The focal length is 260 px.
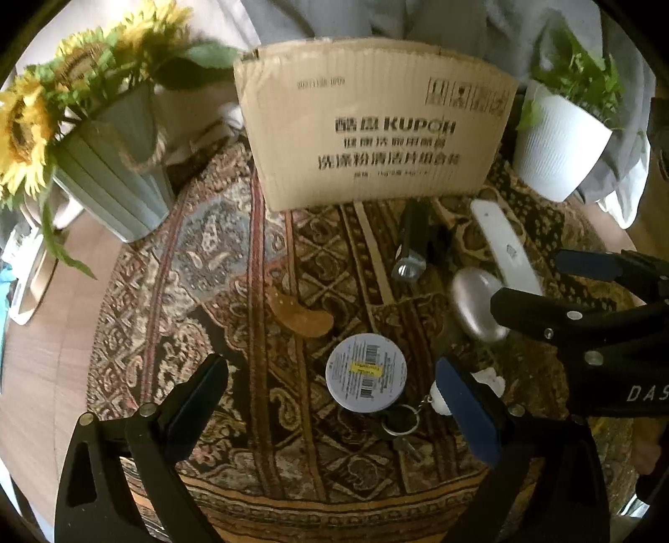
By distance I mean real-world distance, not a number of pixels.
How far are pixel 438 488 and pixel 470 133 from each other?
27.3 cm

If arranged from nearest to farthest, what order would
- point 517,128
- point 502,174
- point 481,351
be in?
point 481,351, point 517,128, point 502,174

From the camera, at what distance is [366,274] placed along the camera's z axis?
0.655ft

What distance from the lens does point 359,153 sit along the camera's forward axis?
189mm

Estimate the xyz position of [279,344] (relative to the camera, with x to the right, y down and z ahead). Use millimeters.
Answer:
(-36, 43, 173)

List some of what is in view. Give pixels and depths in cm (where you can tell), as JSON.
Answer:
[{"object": "white plant pot", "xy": [558, 144]}, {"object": "patterned cloth", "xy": [201, 293], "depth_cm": 19.8}, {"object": "round tin", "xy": [366, 373], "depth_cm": 14.4}, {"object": "key ring", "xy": [400, 419]}, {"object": "dark cylinder", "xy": [412, 240], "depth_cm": 18.3}, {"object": "sunflower vase", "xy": [113, 167]}]

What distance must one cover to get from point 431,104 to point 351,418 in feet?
0.755

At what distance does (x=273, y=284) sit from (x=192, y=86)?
0.294 meters

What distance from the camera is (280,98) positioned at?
13.9 cm

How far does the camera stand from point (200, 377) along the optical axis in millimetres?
83

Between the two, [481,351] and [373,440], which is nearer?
[373,440]

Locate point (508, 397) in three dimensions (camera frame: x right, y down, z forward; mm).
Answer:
(129, 83, 139)

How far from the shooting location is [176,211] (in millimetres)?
257

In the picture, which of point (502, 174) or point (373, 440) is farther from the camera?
point (502, 174)

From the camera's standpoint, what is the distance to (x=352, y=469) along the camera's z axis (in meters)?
0.127

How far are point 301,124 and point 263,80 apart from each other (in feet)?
0.148

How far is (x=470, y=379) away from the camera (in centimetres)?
8.1

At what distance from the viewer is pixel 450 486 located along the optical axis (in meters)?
0.113
